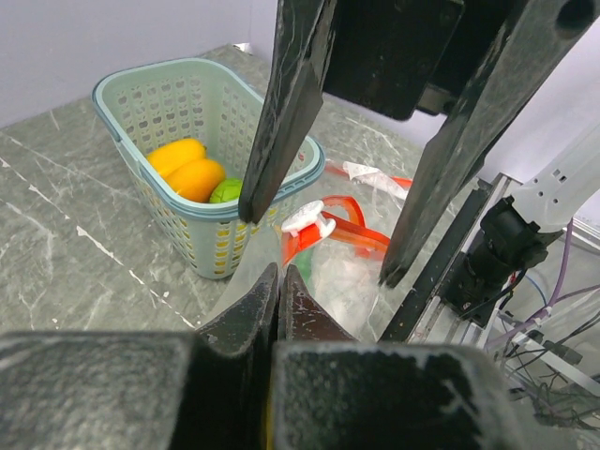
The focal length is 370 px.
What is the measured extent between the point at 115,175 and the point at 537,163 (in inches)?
30.93

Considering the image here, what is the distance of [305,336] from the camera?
0.074m

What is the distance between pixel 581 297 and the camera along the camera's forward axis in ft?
2.572

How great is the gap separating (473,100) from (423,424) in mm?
89

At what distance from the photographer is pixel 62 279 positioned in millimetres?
468

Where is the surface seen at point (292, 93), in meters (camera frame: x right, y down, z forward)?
(-0.002, -0.037, 0.101)

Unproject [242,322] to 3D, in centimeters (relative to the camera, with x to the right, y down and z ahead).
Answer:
(-1.2, 2.1, 8.1)

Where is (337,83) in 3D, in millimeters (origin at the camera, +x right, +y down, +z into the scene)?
(16, -59, 151)

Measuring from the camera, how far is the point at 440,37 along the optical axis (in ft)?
0.410

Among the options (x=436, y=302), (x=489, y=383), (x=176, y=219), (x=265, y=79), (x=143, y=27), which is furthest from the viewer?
(x=265, y=79)

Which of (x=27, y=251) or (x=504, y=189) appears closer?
(x=27, y=251)

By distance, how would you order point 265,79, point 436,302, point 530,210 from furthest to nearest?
point 265,79 > point 436,302 > point 530,210

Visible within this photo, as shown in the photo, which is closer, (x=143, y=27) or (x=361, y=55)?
(x=361, y=55)

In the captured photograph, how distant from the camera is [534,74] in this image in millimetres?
91

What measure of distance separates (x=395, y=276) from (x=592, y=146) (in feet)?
1.359

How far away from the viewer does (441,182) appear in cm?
9.7

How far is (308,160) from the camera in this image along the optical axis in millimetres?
440

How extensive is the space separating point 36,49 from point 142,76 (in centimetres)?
24.8

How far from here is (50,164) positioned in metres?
0.588

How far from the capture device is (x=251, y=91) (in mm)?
516

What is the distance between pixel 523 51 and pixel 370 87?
0.064 metres

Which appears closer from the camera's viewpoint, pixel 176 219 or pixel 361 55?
pixel 361 55

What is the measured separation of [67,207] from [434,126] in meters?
0.705
